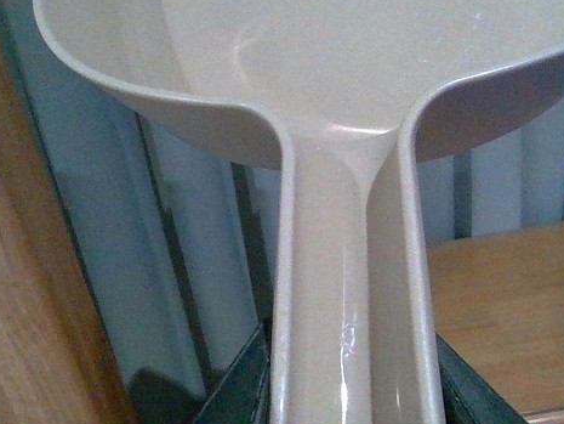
the spot at pixel (529,374) behind the spot at pixel (1,401) (depth): 109 mm
more remote of the spot at pixel (501,290) and the beige dustpan at (325,45): The spot at pixel (501,290)
depth reading for the spot at pixel (320,204): 103 mm
depth at the spot at pixel (289,405): 73 mm
